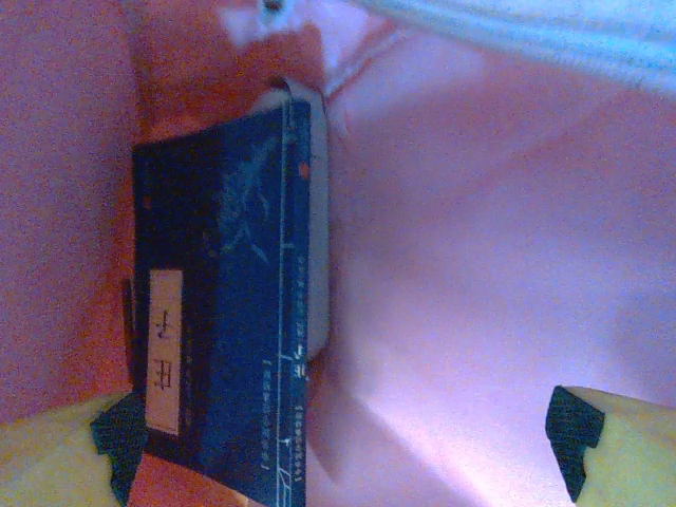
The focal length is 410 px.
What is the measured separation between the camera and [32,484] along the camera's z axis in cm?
6.2

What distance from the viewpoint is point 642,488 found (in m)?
0.067

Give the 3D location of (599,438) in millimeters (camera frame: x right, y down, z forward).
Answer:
(49, 35, 77)

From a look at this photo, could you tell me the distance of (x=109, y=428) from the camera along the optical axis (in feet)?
0.266

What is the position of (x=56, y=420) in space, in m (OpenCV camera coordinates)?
(-0.054, 0.032, 0.077)

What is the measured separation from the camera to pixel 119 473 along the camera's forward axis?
85mm

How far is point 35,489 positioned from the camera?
0.063 m

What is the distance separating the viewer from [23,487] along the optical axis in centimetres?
6.1

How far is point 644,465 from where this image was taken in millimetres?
66

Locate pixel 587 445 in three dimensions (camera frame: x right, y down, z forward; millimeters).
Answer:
(49, 38, 81)

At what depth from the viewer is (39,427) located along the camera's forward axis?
0.245ft

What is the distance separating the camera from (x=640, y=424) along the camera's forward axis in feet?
0.233
